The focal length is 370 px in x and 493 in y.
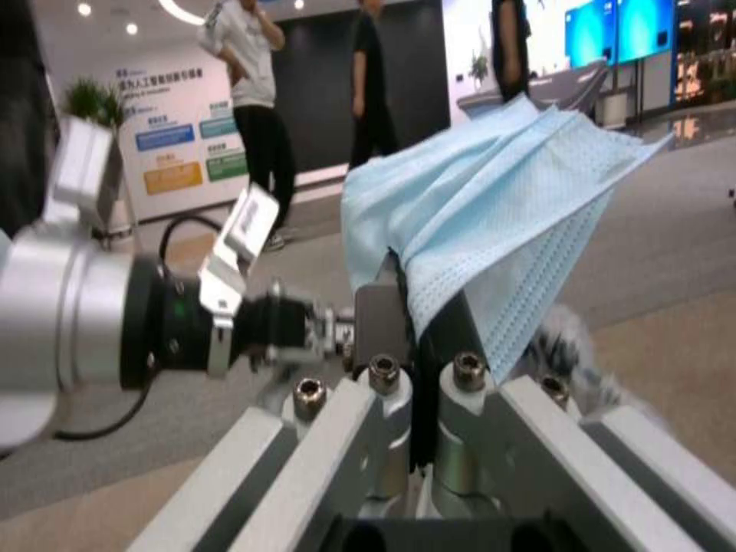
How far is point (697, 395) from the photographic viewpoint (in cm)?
76.4

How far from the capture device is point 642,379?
33.23 inches

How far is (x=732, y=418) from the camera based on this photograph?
69.8 centimetres

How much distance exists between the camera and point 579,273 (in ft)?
4.663
